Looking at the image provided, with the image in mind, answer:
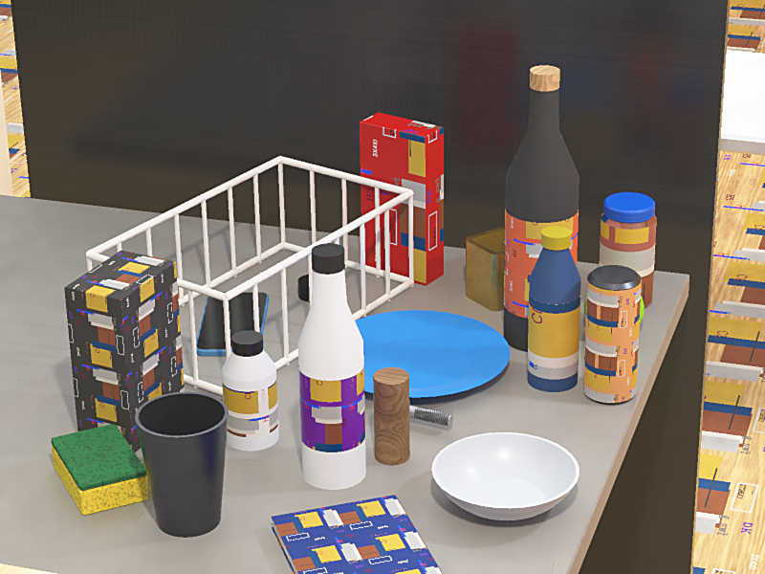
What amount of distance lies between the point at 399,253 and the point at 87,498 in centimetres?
57.6

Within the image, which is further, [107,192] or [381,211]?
[107,192]

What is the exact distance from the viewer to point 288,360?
2007mm

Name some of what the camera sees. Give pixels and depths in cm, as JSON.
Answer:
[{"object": "sponge", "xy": [99, 469], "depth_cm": 176.0}, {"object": "jar", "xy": [630, 236], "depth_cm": 206.7}]

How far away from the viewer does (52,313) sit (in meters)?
2.13

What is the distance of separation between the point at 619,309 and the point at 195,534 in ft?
1.55

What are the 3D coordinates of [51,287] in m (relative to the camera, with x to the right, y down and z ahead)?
(-0.379, 0.001, 2.191)

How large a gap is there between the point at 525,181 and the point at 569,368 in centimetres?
19.6

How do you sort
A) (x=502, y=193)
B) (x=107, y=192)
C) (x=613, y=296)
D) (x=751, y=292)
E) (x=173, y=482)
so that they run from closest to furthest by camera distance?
(x=173, y=482), (x=613, y=296), (x=502, y=193), (x=107, y=192), (x=751, y=292)

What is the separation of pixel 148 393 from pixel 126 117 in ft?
2.28

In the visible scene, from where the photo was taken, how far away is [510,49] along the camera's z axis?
89.05 inches

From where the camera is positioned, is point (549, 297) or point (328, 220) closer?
point (549, 297)

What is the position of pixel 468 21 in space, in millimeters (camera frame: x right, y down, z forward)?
(101, -313, 2263)

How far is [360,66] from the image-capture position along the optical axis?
2330 mm

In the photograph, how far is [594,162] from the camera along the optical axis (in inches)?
90.11

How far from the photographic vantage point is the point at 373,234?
2.20 meters

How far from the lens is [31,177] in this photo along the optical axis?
8.346 feet

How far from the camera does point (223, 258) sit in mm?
2256
